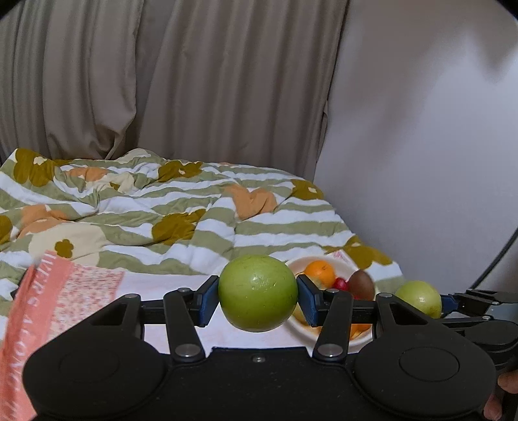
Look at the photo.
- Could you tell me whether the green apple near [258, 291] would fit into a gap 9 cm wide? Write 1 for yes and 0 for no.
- 1
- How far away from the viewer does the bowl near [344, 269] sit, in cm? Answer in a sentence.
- In camera coordinates, the bowl near [344, 269] has a depth of 45.7 cm.
